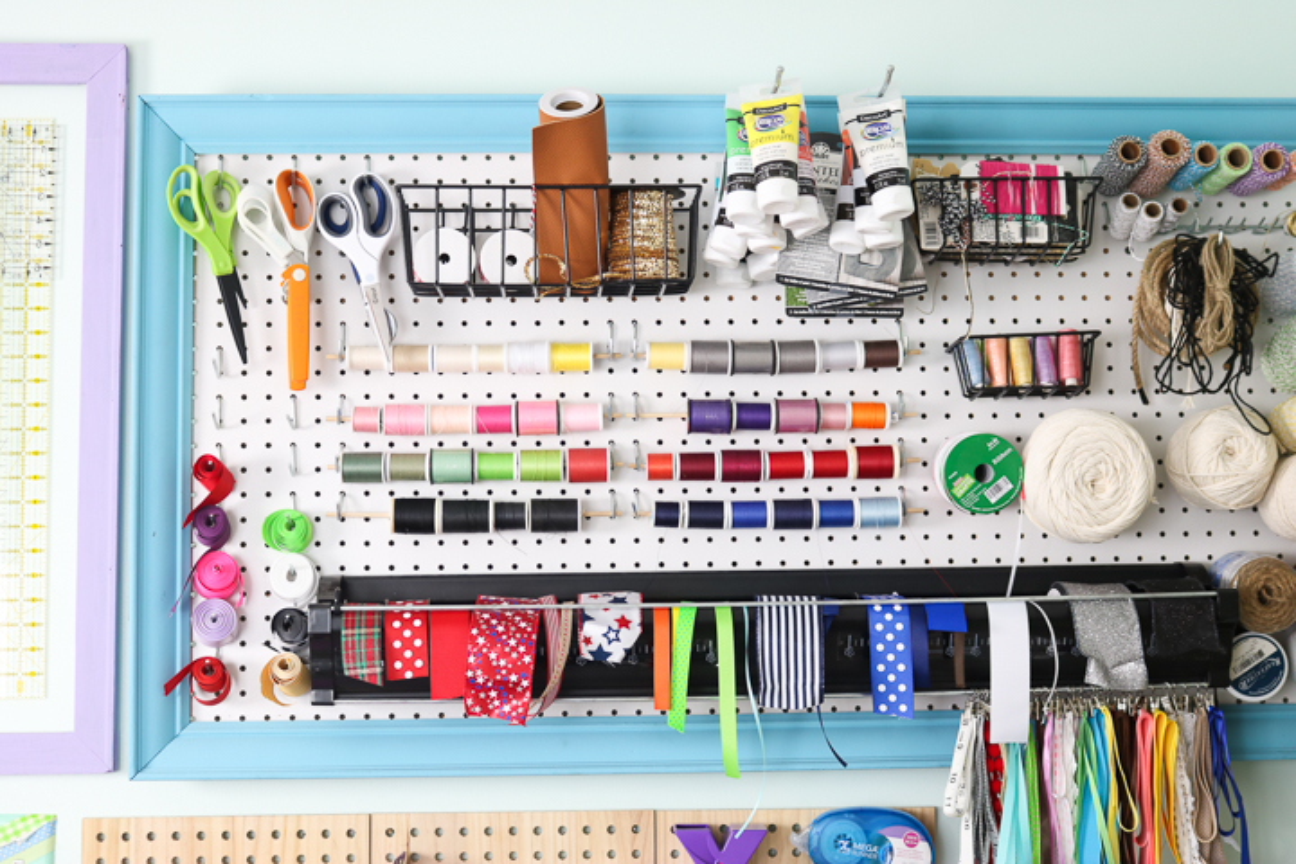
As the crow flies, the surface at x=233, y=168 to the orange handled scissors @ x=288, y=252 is 11cm.
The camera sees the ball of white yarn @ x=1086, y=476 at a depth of 100cm.
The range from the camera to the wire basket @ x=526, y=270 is 100cm.
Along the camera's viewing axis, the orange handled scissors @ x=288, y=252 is 103cm out.
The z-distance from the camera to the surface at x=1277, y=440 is 105cm.
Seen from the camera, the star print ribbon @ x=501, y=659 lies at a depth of 97cm.
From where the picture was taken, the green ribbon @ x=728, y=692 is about 97cm away.
